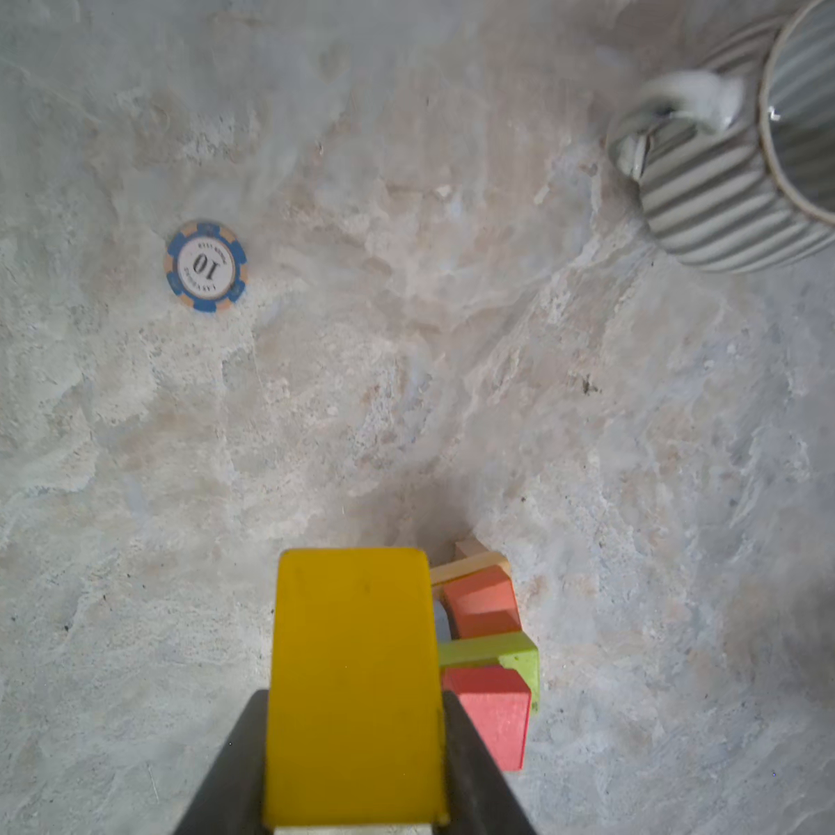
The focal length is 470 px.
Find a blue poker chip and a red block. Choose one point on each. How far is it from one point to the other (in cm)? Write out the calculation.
Blue poker chip: at (203, 262), depth ≈ 23.4 cm
Red block: at (481, 601), depth ≈ 21.6 cm
Offset in the image plane ≈ 20.3 cm
Depth offset = 23.4 - 21.6 = 1.8 cm
Distance = √(offset in the image plane² + depth offset²) = √(20.3² + 1.8²) = 20.4 cm
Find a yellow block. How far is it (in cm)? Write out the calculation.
Pixel: (356, 767)
Edge pixels: (271, 689), (440, 685)
Apparent span = √((440 - 271)² + (689 - 685)²) = 169 px
Actual span ≈ 2.9 cm
Distance = focal length × actual span / apparent span = 470 × 2.9 / 169 = 8.1 cm
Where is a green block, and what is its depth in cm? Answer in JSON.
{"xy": [509, 650], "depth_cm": 20.7}
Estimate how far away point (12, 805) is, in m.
0.263
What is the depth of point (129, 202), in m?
0.229
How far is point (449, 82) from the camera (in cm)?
23.8
